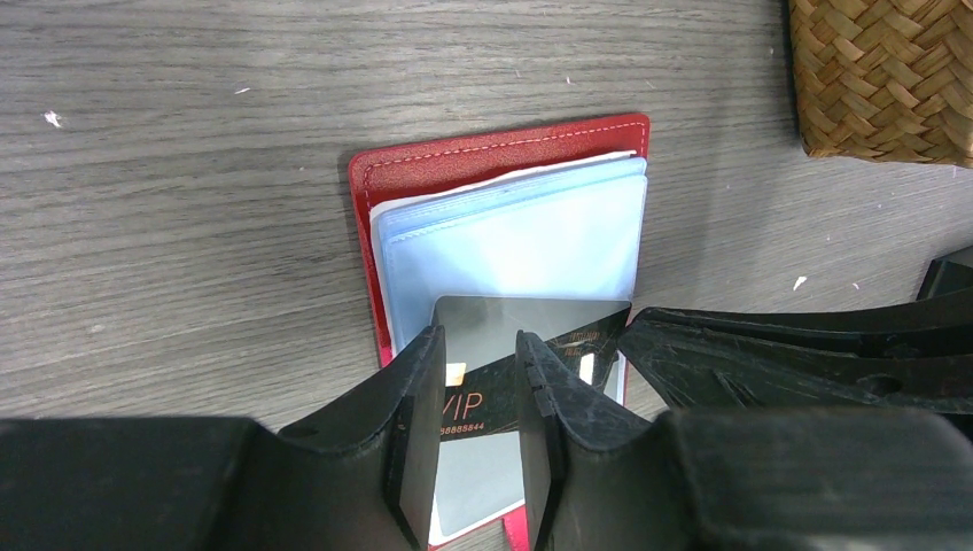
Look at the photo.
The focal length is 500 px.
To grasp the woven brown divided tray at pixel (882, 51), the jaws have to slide right.
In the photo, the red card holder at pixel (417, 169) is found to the left of the gripper.
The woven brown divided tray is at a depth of 6.4 inches.
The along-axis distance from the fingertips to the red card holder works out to 1.2 inches.
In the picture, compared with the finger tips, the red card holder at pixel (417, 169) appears higher.
